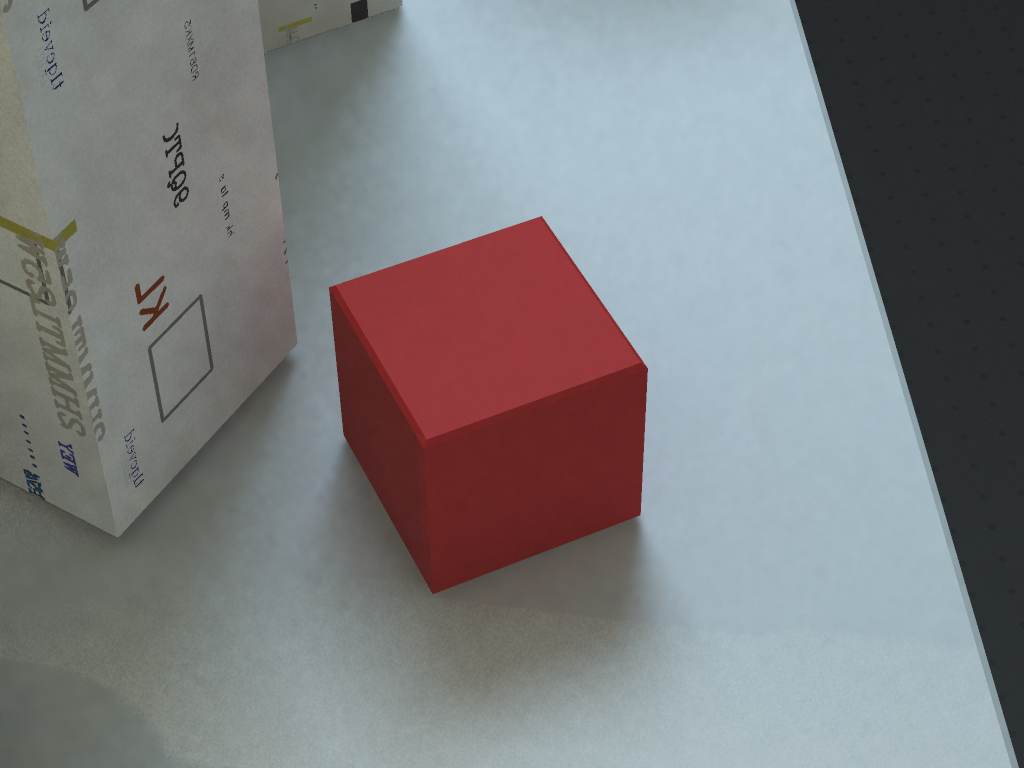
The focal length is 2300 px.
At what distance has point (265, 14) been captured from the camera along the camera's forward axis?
0.573 meters

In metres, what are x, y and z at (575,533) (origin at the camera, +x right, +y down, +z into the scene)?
(0.013, 0.031, 0.473)

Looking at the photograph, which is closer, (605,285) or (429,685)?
(429,685)

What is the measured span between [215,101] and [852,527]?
0.516 feet

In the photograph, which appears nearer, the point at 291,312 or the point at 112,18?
the point at 112,18

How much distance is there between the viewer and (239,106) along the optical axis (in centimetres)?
44.8

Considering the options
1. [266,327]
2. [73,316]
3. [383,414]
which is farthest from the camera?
[266,327]

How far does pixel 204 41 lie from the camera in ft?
1.404

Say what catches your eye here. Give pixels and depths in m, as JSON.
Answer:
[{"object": "block", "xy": [490, 401], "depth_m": 0.439}]

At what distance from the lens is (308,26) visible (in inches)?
22.94

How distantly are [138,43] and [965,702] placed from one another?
20.2 cm

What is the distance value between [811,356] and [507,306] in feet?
0.287

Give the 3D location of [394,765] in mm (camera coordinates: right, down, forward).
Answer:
(-23, 73, 440)

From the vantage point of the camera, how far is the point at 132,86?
1.355 feet

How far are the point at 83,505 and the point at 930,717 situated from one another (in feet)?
0.578

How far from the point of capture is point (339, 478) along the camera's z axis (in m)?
0.488

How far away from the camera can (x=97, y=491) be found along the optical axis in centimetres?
46.5

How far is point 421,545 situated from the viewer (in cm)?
46.1
